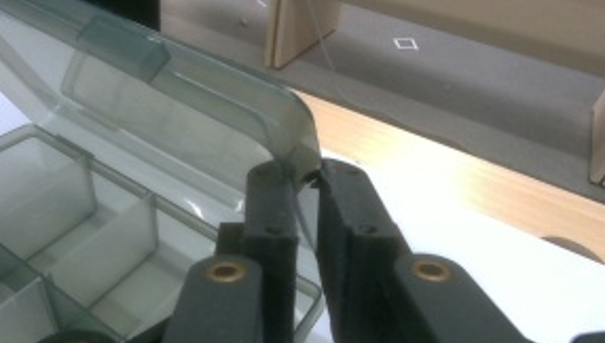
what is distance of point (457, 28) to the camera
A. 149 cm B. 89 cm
A.
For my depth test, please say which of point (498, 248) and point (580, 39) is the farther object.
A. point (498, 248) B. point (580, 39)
B.
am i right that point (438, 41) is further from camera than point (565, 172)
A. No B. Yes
B.
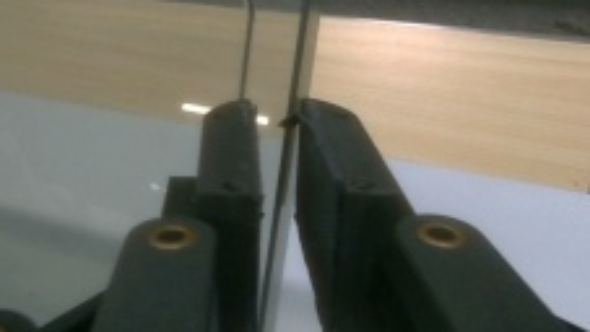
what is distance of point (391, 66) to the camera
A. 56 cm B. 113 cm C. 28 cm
C.
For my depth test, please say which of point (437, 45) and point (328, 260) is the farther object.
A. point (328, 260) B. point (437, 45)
B.
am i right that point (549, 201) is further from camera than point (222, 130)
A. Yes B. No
A.
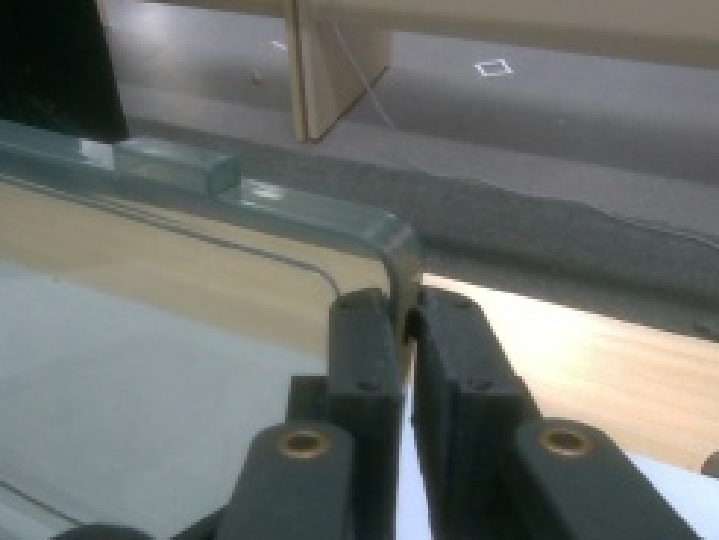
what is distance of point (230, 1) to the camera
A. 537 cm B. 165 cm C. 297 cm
B.
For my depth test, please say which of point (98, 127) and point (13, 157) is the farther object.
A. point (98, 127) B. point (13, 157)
A.
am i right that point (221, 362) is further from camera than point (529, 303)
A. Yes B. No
B.
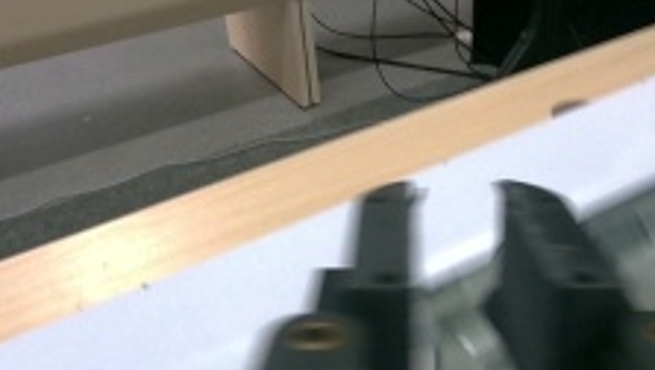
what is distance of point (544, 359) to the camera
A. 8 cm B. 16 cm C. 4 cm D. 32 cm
A.
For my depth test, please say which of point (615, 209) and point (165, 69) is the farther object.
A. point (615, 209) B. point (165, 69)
B.
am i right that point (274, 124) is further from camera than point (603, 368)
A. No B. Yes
B.
